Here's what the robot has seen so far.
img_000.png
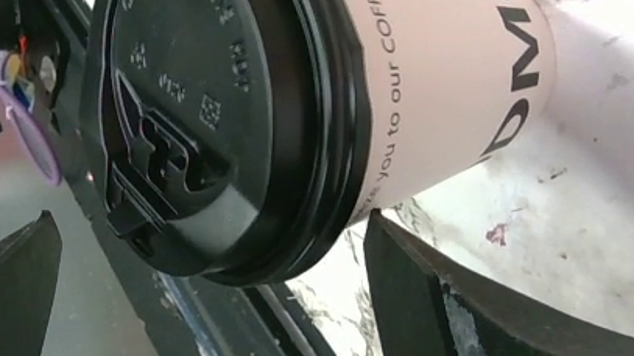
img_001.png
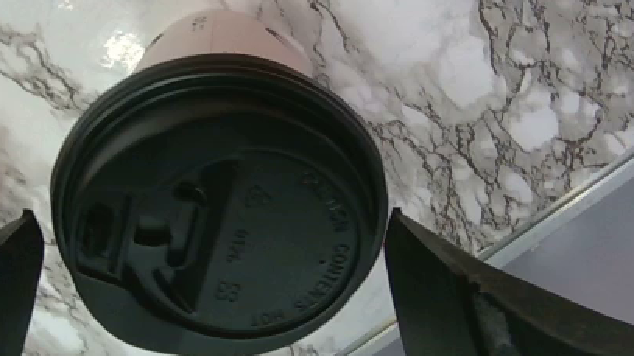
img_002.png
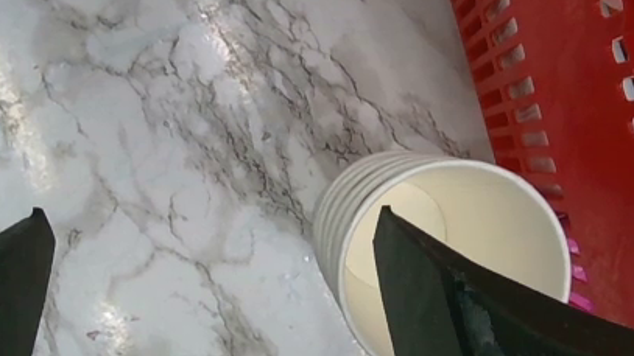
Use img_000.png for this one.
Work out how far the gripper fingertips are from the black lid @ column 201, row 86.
4 centimetres.
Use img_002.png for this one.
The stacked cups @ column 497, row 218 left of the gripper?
No.
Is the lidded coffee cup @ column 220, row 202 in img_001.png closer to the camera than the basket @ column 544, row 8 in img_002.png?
Yes.
